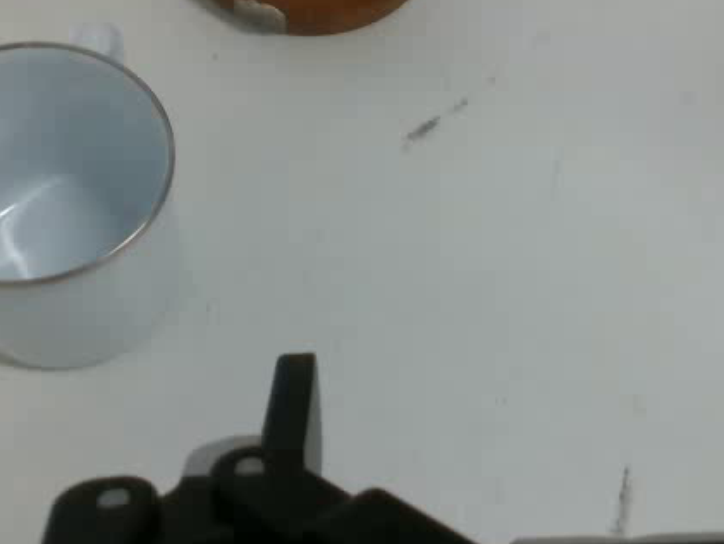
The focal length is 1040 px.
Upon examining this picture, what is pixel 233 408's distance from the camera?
45.3 centimetres

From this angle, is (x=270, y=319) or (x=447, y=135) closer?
(x=270, y=319)

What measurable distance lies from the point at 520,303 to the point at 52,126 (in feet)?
0.735

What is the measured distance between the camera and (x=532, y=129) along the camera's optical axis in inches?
20.99

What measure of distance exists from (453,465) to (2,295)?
0.199 meters

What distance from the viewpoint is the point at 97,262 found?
1.215 ft

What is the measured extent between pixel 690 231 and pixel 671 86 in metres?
0.088

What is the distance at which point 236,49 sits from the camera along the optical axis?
0.538 metres

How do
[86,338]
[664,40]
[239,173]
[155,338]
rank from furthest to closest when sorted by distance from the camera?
[664,40]
[239,173]
[155,338]
[86,338]

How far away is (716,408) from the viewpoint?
0.474m

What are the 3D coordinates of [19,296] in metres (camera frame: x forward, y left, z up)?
(0.372, 0.121, -0.009)

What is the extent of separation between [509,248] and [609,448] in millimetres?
105

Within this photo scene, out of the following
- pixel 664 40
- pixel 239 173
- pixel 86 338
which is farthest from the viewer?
pixel 664 40

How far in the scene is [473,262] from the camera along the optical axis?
496 mm

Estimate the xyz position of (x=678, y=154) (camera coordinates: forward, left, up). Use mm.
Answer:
(535, -163, 61)

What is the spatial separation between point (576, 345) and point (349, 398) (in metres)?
0.109

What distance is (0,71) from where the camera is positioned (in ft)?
1.338

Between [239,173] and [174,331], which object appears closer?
[174,331]

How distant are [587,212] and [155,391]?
0.225m

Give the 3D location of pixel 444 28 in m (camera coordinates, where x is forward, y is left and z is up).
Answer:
(0.557, -0.044, 0.131)

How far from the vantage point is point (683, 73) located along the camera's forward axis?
55.9 cm

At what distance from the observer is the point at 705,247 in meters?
0.512

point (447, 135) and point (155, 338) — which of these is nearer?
point (155, 338)
